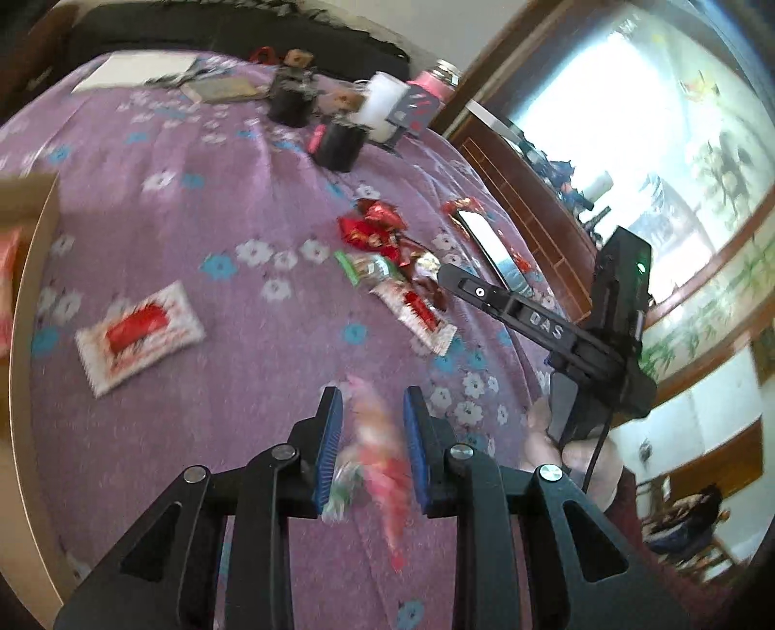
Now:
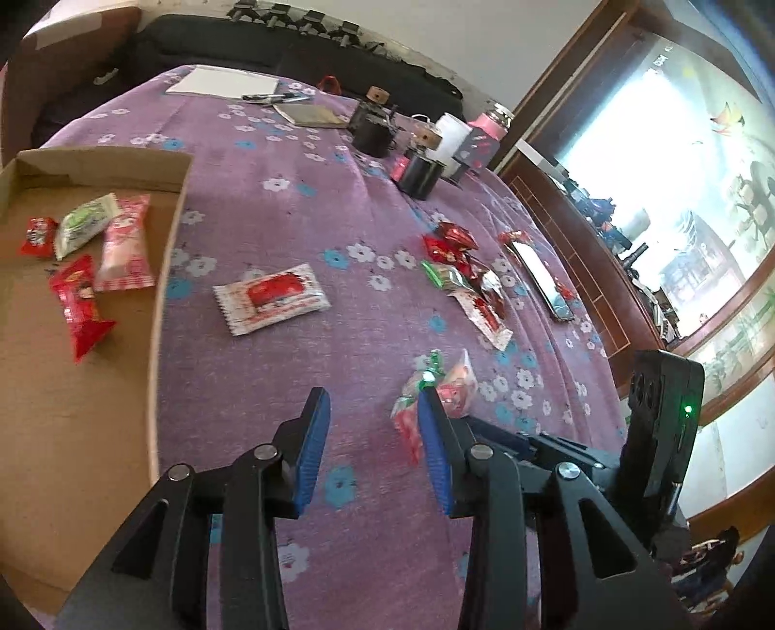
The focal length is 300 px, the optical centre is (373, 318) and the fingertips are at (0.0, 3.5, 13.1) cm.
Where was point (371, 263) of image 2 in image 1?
[267, 264]
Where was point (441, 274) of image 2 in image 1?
[359, 266]
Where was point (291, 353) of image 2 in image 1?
[160, 406]
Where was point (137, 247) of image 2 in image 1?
[1, 302]
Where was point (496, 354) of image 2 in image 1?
[435, 360]
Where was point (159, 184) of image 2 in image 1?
[34, 212]
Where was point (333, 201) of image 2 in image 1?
[226, 190]
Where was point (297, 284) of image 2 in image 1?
[161, 316]
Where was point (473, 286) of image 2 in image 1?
[404, 276]
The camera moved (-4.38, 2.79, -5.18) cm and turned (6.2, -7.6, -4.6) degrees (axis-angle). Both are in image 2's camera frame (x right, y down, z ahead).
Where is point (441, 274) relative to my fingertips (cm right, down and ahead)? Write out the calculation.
In image 1: (359, 266)
Lens distortion: too large to triangulate
Estimated depth ~ 28.1 cm
Right of the camera ~ 6.6 cm
Down from the camera ~ -4.2 cm
Offset = (right, down, depth) - fingertips = (6.6, -4.2, 28.1) - (0.0, 3.5, 13.1) = (6.6, -7.7, 15.0) cm
Would the fingertips close on that exact spot? no
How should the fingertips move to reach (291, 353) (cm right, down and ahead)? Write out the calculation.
In image 1: (160, 406)
Lens distortion: too large to triangulate
Estimated depth ~ 17.7 cm
Right of the camera ~ -5.0 cm
Down from the camera ~ 2.1 cm
Offset = (right, down, depth) - fingertips = (-5.0, 2.1, 17.7) - (0.0, 3.5, 13.1) = (-5.0, -1.4, 4.6) cm
Would the fingertips close on that exact spot? no
